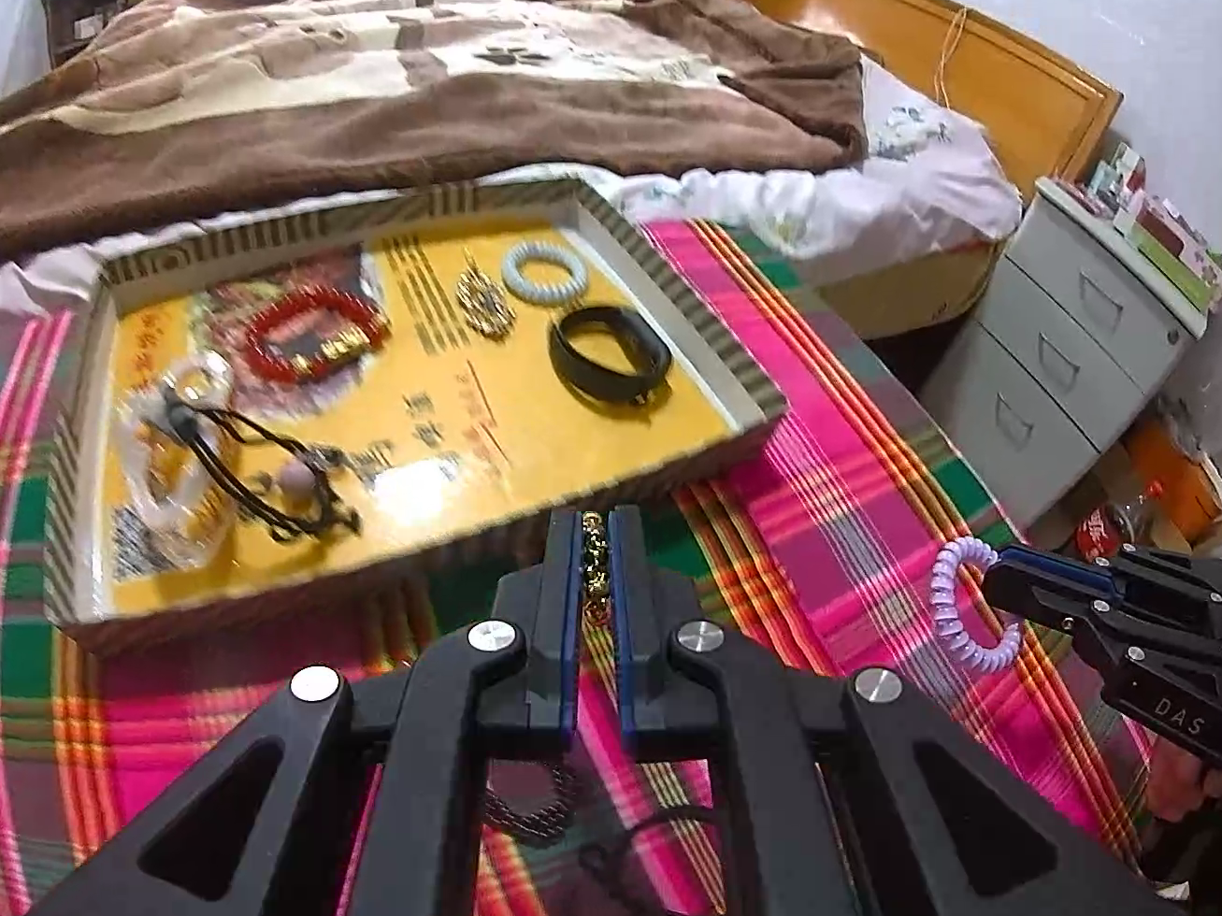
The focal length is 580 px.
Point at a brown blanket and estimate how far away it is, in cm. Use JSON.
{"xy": [213, 100], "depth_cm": 57.4}
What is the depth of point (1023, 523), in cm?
87.6
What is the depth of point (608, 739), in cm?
17.4
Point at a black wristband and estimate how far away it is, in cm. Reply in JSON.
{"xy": [603, 382], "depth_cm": 27.8}
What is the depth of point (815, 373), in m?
0.34
